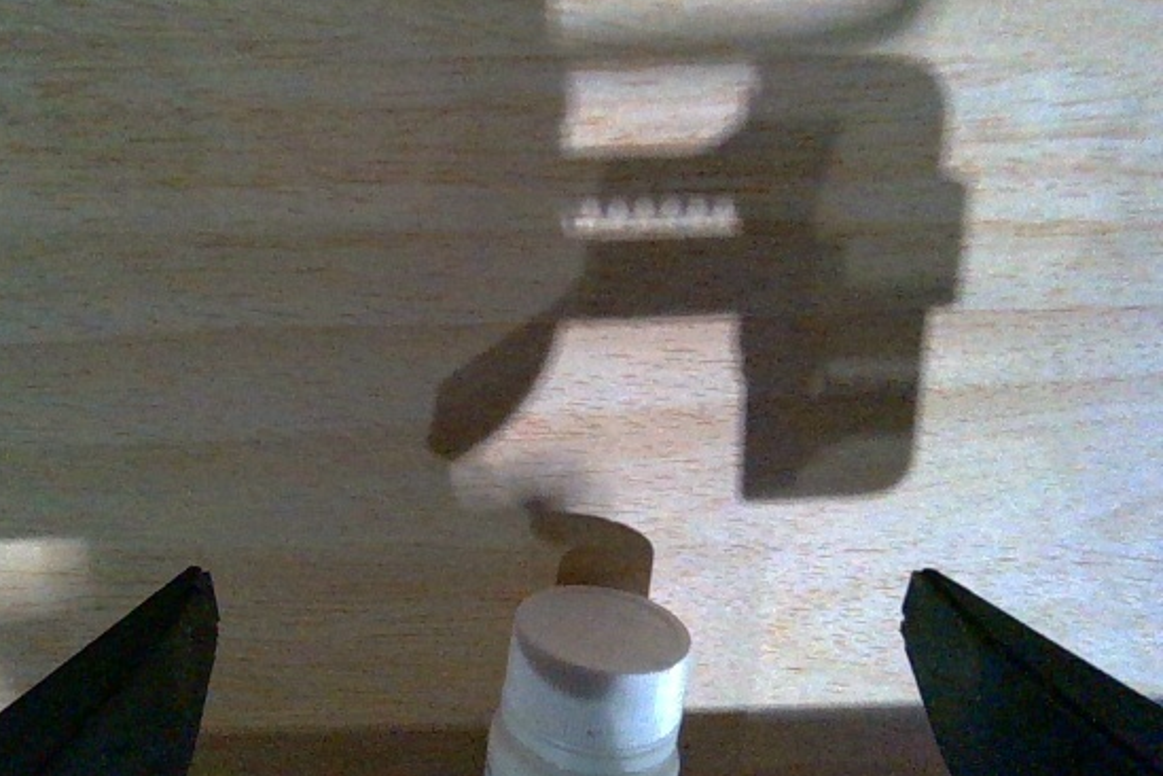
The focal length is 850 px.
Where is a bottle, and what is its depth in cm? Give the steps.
Pixel: (587, 745)
Edges: (488, 743), (679, 764)
Apparent size = √((679 - 488)² + (764 - 743)²) = 192 px
Actual size ≈ 2.8 cm
Distance = focal length × actual size / apparent size = 850 × 2.8 / 192 = 12.4 cm
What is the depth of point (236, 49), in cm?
11.2
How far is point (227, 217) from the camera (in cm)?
11.8
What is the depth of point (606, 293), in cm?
12.4
